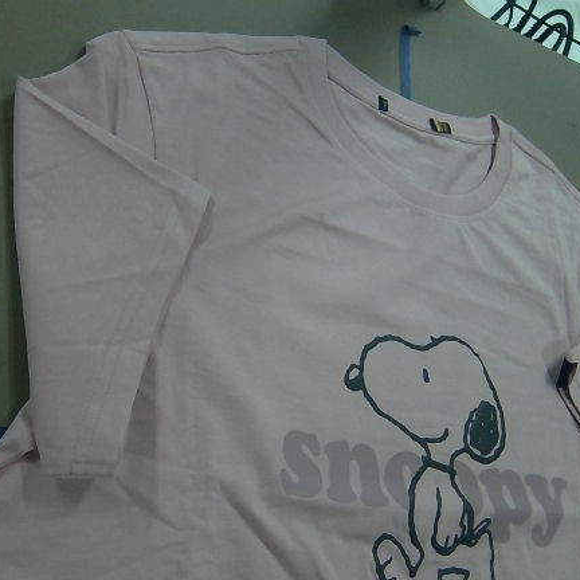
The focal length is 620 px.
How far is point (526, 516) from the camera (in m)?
0.384
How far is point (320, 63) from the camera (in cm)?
42.9
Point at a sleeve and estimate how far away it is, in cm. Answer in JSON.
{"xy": [109, 218], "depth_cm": 32.8}
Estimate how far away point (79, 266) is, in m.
0.314
